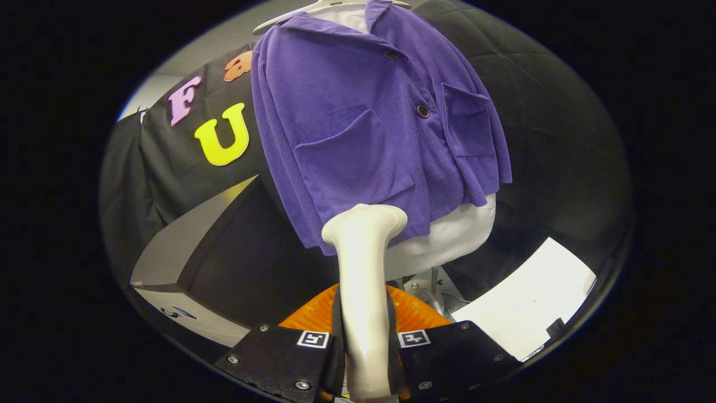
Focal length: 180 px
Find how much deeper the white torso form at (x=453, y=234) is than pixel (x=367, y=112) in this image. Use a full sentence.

The additional distance from the camera to the white torso form at (x=453, y=234), beyond pixel (x=367, y=112), is 4.4 inches.

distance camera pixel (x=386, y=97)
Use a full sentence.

The z-distance from the camera to pixel (x=386, y=97) is 8.3 inches.

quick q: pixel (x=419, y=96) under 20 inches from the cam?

yep

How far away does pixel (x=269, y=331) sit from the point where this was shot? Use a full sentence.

The camera sees pixel (x=269, y=331) at a depth of 2.4 inches.

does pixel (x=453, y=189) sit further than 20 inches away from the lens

nope

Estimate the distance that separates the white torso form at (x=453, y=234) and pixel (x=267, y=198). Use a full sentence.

The white torso form at (x=453, y=234) and pixel (x=267, y=198) sit about 15.3 inches from each other.

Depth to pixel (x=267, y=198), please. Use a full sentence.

Seen from the camera, pixel (x=267, y=198) lies at a depth of 13.5 inches.

